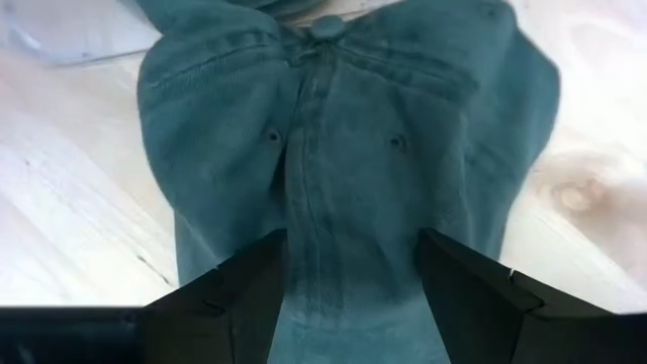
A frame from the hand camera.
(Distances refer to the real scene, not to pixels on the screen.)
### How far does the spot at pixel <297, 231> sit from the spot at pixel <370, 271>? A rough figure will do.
3 cm

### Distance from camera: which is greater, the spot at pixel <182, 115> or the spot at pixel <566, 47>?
the spot at pixel <566, 47>

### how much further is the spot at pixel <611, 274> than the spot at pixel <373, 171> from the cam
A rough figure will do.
4 cm

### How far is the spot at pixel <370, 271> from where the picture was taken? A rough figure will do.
12 cm

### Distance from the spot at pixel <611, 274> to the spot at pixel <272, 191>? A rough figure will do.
18 cm

